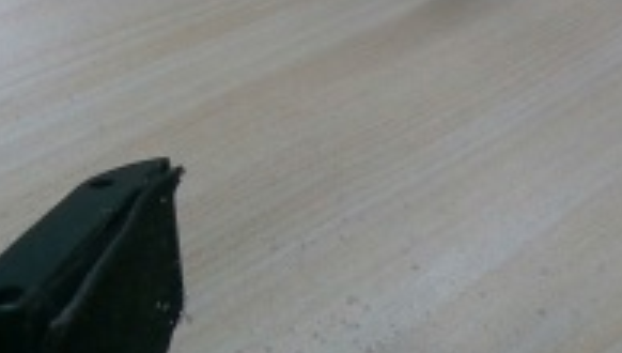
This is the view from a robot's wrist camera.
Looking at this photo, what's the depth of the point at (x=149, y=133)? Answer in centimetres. 17.8
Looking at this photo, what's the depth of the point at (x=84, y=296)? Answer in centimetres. 7.3
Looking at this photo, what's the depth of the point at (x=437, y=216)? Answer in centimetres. 16.3
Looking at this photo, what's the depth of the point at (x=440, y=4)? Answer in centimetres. 21.0
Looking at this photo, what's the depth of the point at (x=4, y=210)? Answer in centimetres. 16.5
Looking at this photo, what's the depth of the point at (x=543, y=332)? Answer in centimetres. 14.5
